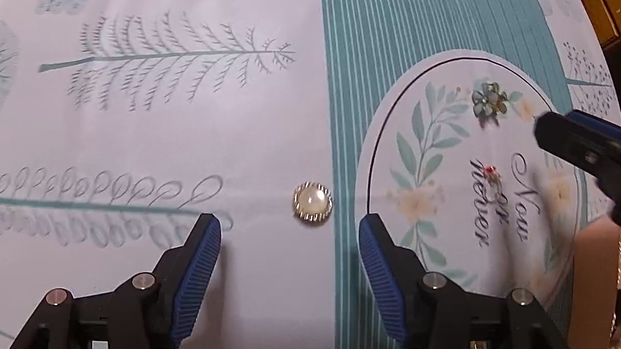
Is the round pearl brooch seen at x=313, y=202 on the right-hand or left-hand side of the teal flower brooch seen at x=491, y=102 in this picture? Left.
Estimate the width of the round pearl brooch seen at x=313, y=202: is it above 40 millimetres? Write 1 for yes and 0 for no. 0
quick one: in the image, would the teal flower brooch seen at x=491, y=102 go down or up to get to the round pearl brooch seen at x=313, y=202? Down.
